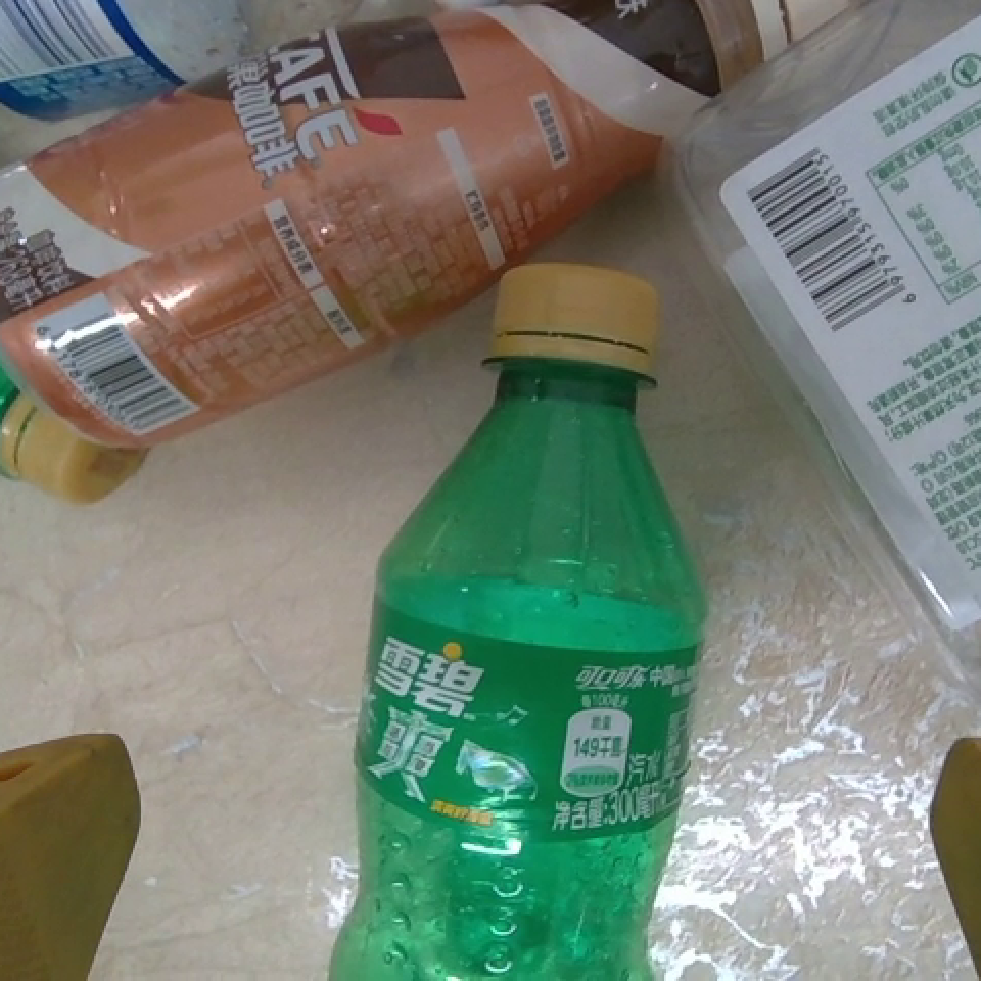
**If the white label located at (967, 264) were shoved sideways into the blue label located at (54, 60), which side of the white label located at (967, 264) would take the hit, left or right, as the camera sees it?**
Left

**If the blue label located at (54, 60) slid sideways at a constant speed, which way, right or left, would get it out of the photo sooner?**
Left

